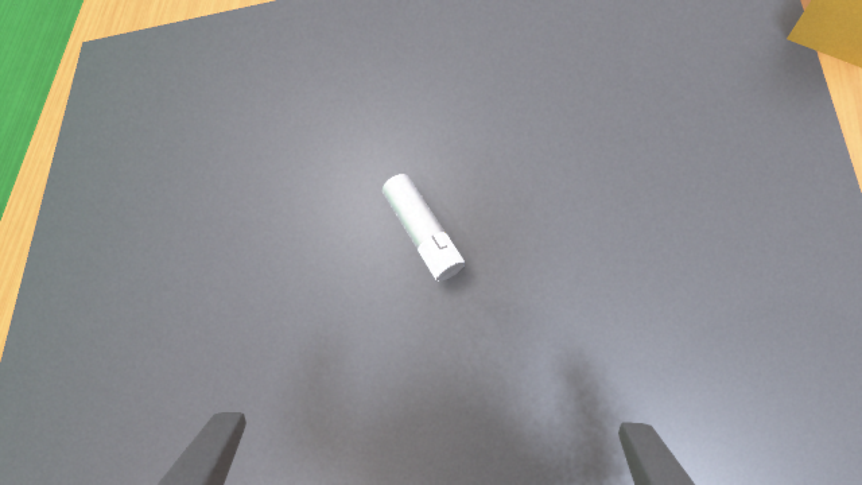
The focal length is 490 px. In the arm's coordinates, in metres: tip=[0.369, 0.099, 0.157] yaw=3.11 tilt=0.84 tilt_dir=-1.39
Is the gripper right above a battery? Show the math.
Battery: at (423, 228)
Spot straight below the gripper: (480, 415)
Error right in the image: about -0.021 m
Error up in the image: about 0.074 m
Image right, in the arm's axes = (cos(yaw), sin(yaw)) = (cos(3.11), sin(3.11)) = (-1.000, 0.032)
Image up, in the arm's axes = (-sin(yaw), cos(yaw)) = (-0.032, -1.000)
Move = error right * image right + error up * image up = -0.021 * (-1.000, 0.032) + 0.074 * (-0.032, -1.000) = (0.019, -0.075) m
Target = tip + move = (0.369, 0.099) + (0.019, -0.075) = (0.388, 0.024) m
Distance to move = sqrt(0.019^2 + (-0.075)^2) = 0.077 m
Lined up (within 0.02 m)? 0.077 >= 0.02, so no
